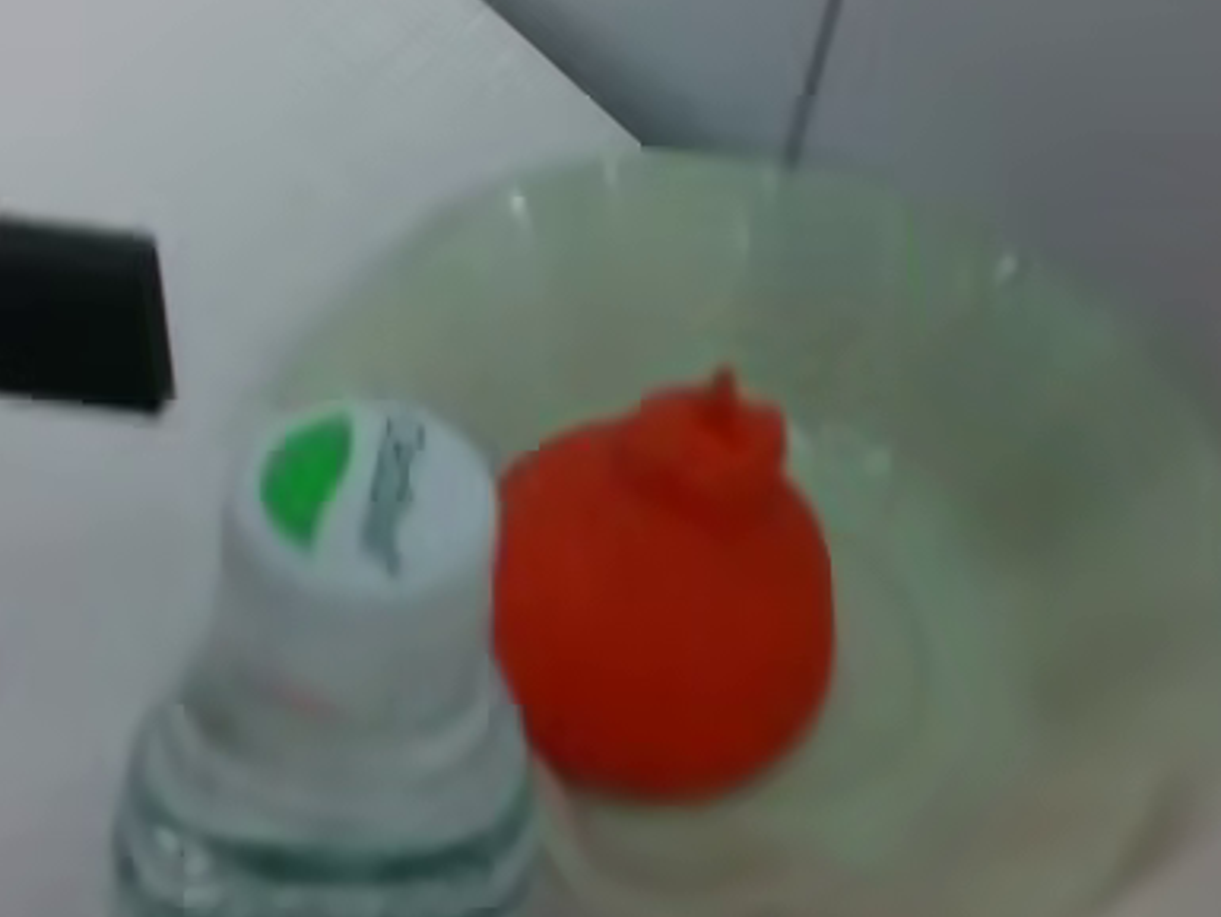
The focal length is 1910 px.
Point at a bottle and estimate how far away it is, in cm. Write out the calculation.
Pixel: (321, 829)
Edge pixels: (118, 807), (531, 807)
Size in pixels = 531 - 118 = 413 px
True size ≈ 5.4 cm
Distance = focal length * true size / size in pixels = 1910 * 5.4 / 413 = 25.0 cm
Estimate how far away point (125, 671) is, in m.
0.410
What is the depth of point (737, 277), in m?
0.485
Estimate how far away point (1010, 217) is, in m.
0.493
